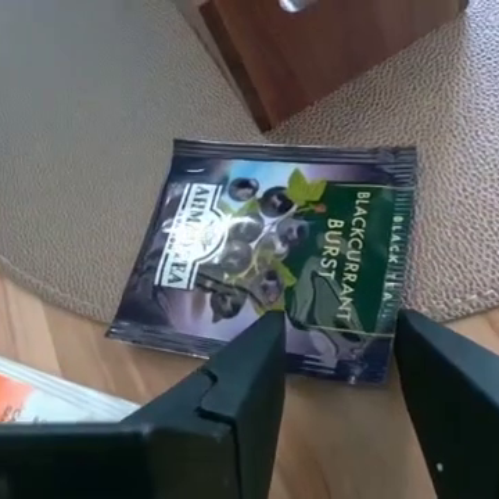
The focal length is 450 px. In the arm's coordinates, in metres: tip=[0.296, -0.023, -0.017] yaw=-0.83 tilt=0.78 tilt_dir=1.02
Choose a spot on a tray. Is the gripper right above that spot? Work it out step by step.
Tray: pixel (312, 40)
Where the gripper would land: (350, 326)
Offset right in the picture ≈ -0.005 m
Offset up in the picture ≈ 0.073 m
Picture right, in the arm's axes = (cos(yaw), sin(yaw)) = (cos(-0.83), sin(-0.83)) = (0.675, -0.738)
Picture up, in the arm's axes = (-sin(yaw), cos(yaw)) = (0.738, 0.675)
Move = offset right × picture right + offset up × picture up = -0.005 × (0.675, -0.738) + 0.073 × (0.738, 0.675) = (0.050, 0.053) m
New position = tip + move = (0.296, -0.023) + (0.050, 0.053) = (0.346, 0.030) m
Distance to move = √(0.050² + 0.053²) = 0.073 m
Lined up (within 0.02 m)? 0.073 ≥ 0.02, so no
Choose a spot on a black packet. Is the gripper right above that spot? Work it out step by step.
Black packet: pixel (269, 257)
Where the gripper would land: (350, 326)
Offset right in the picture ≈ -0.020 m
Offset up in the picture ≈ 0.018 m
Picture right, in the arm's axes = (cos(yaw), sin(yaw)) = (cos(-0.83), sin(-0.83)) = (0.675, -0.738)
Picture up, in the arm's axes = (-sin(yaw), cos(yaw)) = (0.738, 0.675)
Move = offset right × picture right + offset up × picture up = -0.020 × (0.675, -0.738) + 0.018 × (0.738, 0.675) = (0.000, 0.027) m
New position = tip + move = (0.296, -0.023) + (0.000, 0.027) = (0.296, 0.004) m
Distance to move = √(0.000² + 0.027²) = 0.027 m
Lined up (within 0.02 m)? 0.027 ≥ 0.02, so no
